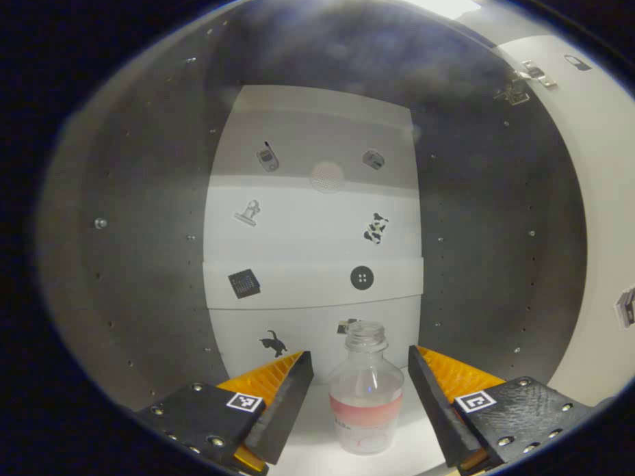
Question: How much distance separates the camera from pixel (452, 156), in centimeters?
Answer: Roughly 28.6 cm from the viewpoint.

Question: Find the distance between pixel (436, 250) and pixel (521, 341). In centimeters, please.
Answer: Close to 22.5 cm.

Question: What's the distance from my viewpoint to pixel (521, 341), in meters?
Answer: Pixel (521, 341) sits about 0.146 m away.

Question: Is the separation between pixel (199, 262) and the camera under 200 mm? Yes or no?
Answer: No.

